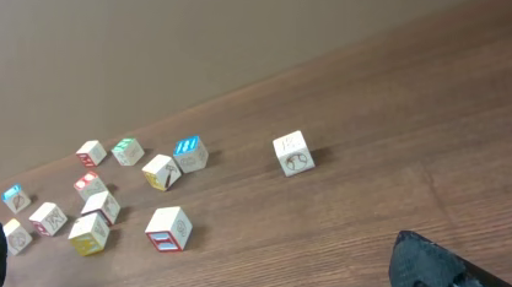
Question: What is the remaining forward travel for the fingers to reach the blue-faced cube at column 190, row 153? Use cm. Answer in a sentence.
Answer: The approach depth from the fingertips to the blue-faced cube at column 190, row 153 is about 33.4 cm.

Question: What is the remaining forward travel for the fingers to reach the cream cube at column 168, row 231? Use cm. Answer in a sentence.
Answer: The approach depth from the fingertips to the cream cube at column 168, row 231 is about 21.1 cm.

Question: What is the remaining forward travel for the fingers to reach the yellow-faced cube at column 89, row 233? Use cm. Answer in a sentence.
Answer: The approach depth from the fingertips to the yellow-faced cube at column 89, row 233 is about 25.5 cm.

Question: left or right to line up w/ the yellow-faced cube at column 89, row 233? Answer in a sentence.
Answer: From the hand's current position, the yellow-faced cube at column 89, row 233 is to the left.

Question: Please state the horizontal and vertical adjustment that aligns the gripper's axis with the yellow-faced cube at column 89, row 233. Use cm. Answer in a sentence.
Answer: Aligning the claw with the yellow-faced cube at column 89, row 233 in the gripper's frame takes 11.9 cm to the left and 23.1 cm down.

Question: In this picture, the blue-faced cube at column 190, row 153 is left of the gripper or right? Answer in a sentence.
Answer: Relative to the end effector, the blue-faced cube at column 190, row 153 falls on the left.

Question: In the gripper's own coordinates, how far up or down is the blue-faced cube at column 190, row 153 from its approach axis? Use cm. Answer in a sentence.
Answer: For the arm to point straight at the blue-faced cube at column 190, row 153, its up/down shift in the end effector's frame is 18.0 cm down.

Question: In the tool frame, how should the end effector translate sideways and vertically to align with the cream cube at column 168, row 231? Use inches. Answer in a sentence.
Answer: To center the cream cube at column 168, row 231 on the tool axis, the gripper moves 1.1 in to the left and 7.4 in down.

